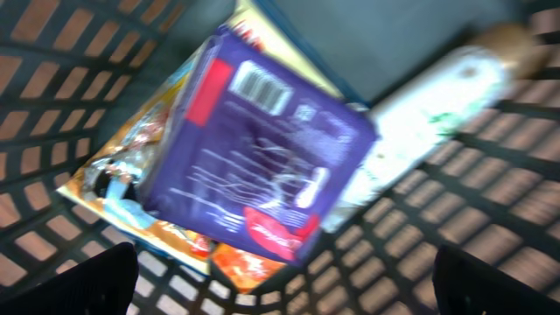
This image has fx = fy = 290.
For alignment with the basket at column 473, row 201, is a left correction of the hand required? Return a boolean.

False

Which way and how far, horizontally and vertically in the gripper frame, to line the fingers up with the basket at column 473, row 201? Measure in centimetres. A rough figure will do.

You'd move 13 cm to the right and 4 cm down.

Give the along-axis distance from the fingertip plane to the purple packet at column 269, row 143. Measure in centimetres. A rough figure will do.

The purple packet at column 269, row 143: 9 cm.

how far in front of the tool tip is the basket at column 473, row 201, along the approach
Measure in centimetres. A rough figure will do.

9 cm along the approach axis.

